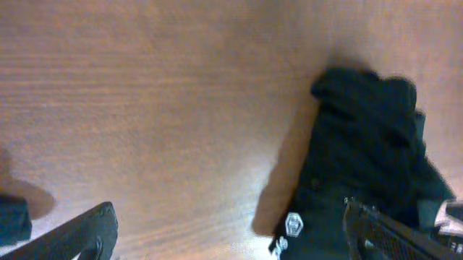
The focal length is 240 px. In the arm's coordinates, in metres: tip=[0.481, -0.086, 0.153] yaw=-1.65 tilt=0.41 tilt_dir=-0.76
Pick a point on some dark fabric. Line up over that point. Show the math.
Dark fabric: pixel (15, 219)
Spot straight below the gripper: (190, 141)
Gap right in the picture ≈ -0.153 m
Gap up in the picture ≈ -0.060 m
Picture right, in the arm's axes = (cos(yaw), sin(yaw)) = (cos(-1.65), sin(-1.65)) = (-0.079, -0.997)
Picture up, in the arm's axes = (-sin(yaw), cos(yaw)) = (0.997, -0.079)
Move = gap right × picture right + gap up × picture up = -0.153 × (-0.079, -0.997) + (-0.060) × (0.997, -0.079) = (-0.048, 0.157) m
Target = tip + move = (0.481, -0.086) + (-0.048, 0.157) = (0.433, 0.071) m
Distance to move = √((-0.048)² + 0.157²) = 0.164 m
Lined up to begin with (within 0.02 m)? 0.164 ≥ 0.02, so no
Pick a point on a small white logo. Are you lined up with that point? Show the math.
Small white logo: pixel (294, 224)
Spot straight below the gripper: (190, 141)
Gap right in the picture ≈ 0.112 m
Gap up in the picture ≈ -0.094 m
Picture right, in the arm's axes = (cos(yaw), sin(yaw)) = (cos(-1.65), sin(-1.65)) = (-0.079, -0.997)
Picture up, in the arm's axes = (-sin(yaw), cos(yaw)) = (0.997, -0.079)
Move = gap right × picture right + gap up × picture up = 0.112 × (-0.079, -0.997) + (-0.094) × (0.997, -0.079) = (-0.103, -0.104) m
Target = tip + move = (0.481, -0.086) + (-0.103, -0.104) = (0.378, -0.190) m
Distance to move = √((-0.103)² + (-0.104)²) = 0.146 m
Lined up (within 0.02 m)? 0.146 ≥ 0.02, so no
